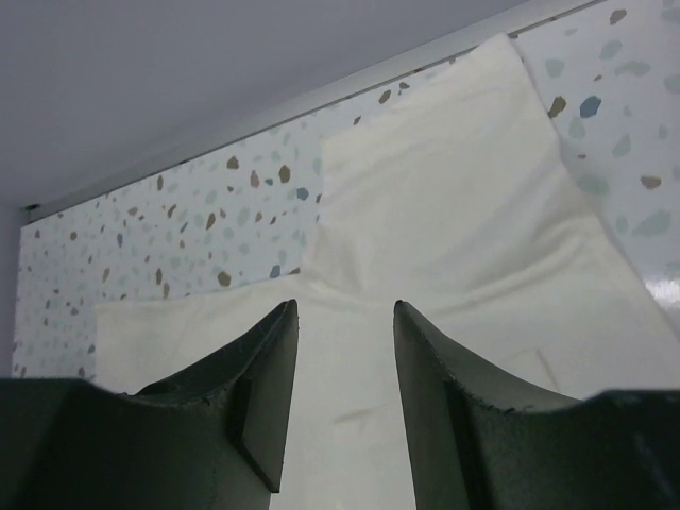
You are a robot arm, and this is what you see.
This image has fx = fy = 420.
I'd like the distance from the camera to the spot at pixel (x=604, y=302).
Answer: 26.9 cm
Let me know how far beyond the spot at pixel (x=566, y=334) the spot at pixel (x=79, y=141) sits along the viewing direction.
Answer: 19.7 cm
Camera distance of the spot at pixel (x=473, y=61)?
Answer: 33.3 cm
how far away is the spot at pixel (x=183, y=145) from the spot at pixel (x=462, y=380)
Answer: 50.4 cm
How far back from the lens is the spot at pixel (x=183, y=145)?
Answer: 50.2 cm
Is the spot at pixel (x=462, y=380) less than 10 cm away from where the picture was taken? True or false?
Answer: True
